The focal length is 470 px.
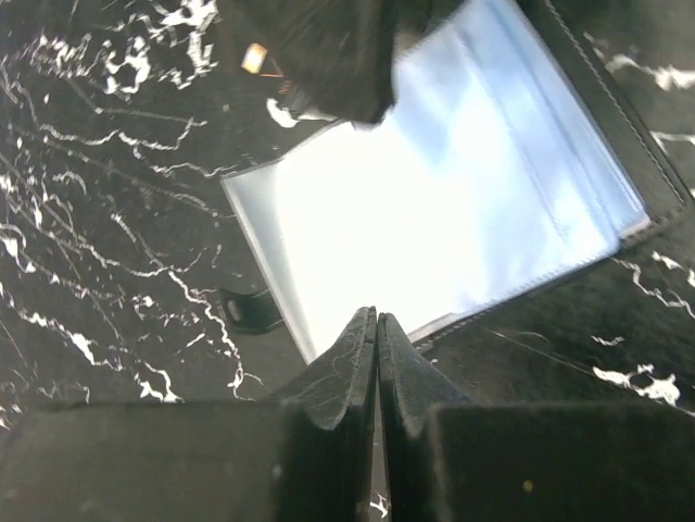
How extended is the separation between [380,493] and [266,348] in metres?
0.089

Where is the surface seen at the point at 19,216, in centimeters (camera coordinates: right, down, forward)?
(-24.6, -3.3, 36.9)

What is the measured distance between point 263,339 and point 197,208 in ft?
0.264

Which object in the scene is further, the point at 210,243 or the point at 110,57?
the point at 110,57

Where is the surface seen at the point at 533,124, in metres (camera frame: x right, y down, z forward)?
(0.062, -0.045, 0.152)

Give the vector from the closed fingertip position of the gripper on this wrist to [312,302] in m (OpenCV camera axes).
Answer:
(-0.023, -0.002, 0.040)

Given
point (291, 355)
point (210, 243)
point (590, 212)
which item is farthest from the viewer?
point (210, 243)

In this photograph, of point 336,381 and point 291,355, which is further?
point 291,355

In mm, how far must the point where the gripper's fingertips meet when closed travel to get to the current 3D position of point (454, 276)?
42

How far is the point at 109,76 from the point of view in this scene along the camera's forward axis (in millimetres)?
292

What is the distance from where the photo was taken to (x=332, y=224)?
193mm

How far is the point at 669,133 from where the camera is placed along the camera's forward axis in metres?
0.140

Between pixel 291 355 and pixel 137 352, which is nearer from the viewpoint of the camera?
pixel 291 355

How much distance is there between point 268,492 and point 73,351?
0.367 metres

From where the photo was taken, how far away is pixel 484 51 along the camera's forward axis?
160 mm

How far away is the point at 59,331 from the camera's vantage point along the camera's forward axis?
13.89 inches

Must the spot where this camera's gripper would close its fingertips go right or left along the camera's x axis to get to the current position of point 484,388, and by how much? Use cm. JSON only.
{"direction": "right", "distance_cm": 4.5}

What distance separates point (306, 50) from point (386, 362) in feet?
0.202

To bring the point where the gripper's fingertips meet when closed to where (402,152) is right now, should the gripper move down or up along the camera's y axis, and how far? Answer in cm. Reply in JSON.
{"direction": "up", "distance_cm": 6.1}

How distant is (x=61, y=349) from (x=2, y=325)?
8.8cm

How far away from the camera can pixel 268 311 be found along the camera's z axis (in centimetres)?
24.0

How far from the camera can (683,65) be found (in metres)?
0.136

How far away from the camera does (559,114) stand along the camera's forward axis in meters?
0.147

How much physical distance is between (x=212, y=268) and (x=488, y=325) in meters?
0.152

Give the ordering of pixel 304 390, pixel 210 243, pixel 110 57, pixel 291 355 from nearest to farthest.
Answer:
pixel 304 390 < pixel 291 355 < pixel 210 243 < pixel 110 57

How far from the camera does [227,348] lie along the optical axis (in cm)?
25.9

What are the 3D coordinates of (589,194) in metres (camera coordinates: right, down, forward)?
(0.077, -0.021, 0.144)
